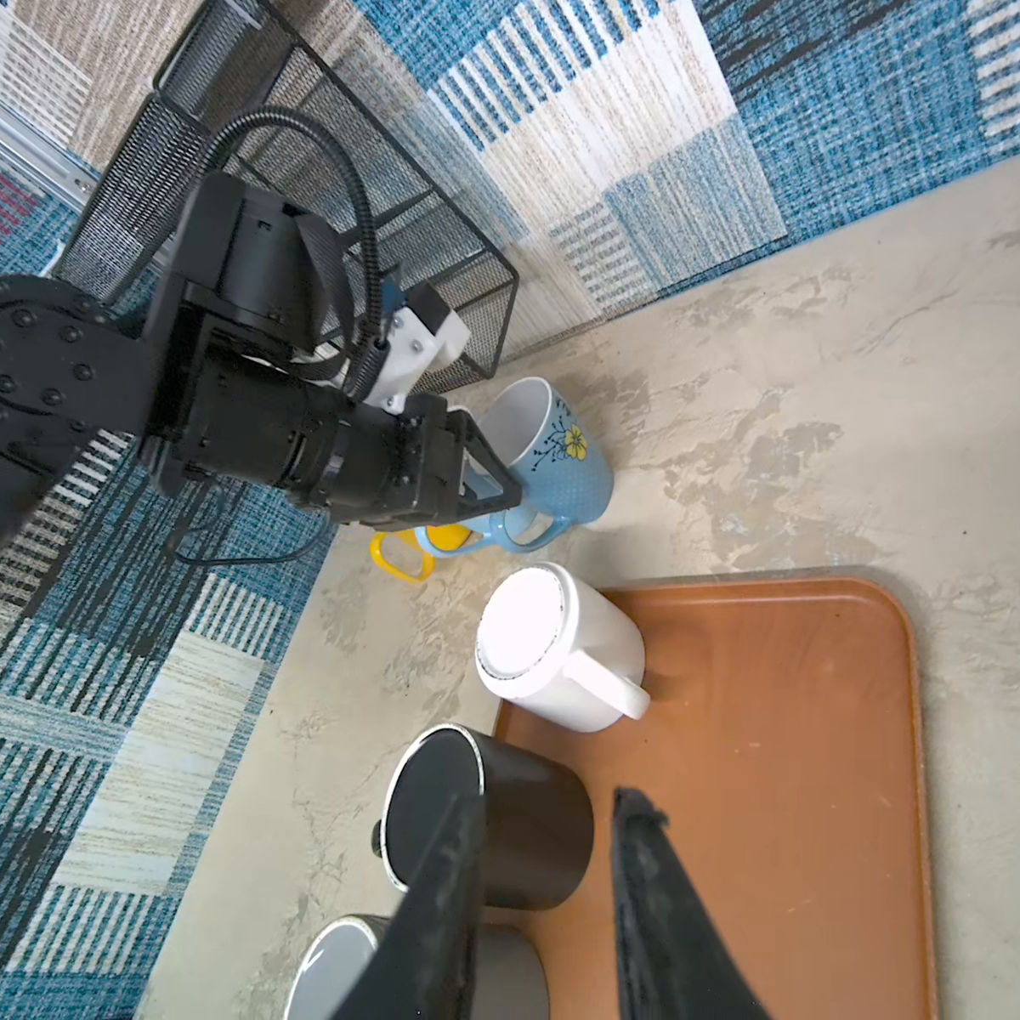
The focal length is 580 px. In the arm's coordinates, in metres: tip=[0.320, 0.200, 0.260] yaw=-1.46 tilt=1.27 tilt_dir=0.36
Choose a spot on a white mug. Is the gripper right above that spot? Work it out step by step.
White mug: at (560, 646)
Going straight down, the gripper lands at: (897, 950)
Offset right in the picture ≈ -0.111 m
Offset up in the picture ≈ 0.133 m
Picture right, in the arm's axes = (cos(yaw), sin(yaw)) = (cos(-1.46), sin(-1.46)) = (0.111, -0.994)
Picture up, in the arm's axes = (-sin(yaw), cos(yaw)) = (0.994, 0.111)
Move = offset right × picture right + offset up × picture up = -0.111 × (0.111, -0.994) + 0.133 × (0.994, 0.111) = (0.120, 0.125) m
Goal = tip + move = (0.320, 0.200) + (0.120, 0.125) = (0.440, 0.325) m
Length of the move = √(0.120² + 0.125²) = 0.173 m
Lined up (within 0.02 m)? 0.173 ≥ 0.02, so no
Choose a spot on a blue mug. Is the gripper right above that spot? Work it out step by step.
Blue mug: at (566, 461)
Going straight down, the gripper lands at: (897, 950)
Offset right in the picture ≈ -0.107 m
Offset up in the picture ≈ 0.275 m
Picture right, in the arm's axes = (cos(yaw), sin(yaw)) = (cos(-1.46), sin(-1.46)) = (0.111, -0.994)
Picture up, in the arm's axes = (-sin(yaw), cos(yaw)) = (0.994, 0.111)
Move = offset right × picture right + offset up × picture up = -0.107 × (0.111, -0.994) + 0.275 × (0.994, 0.111) = (0.261, 0.137) m
Goal = tip + move = (0.320, 0.200) + (0.261, 0.137) = (0.581, 0.337) m
Length of the move = √(0.261² + 0.137²) = 0.295 m
Lined up (within 0.02 m)? 0.295 ≥ 0.02, so no
